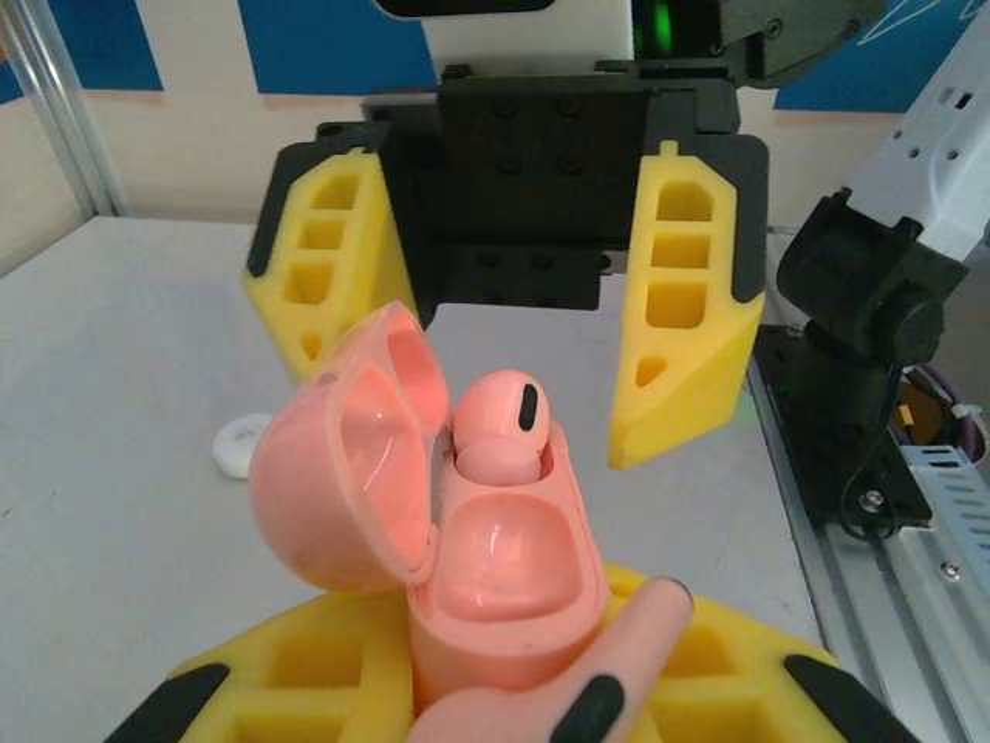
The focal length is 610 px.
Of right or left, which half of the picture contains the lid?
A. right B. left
B
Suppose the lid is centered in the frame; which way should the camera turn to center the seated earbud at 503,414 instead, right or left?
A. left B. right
B
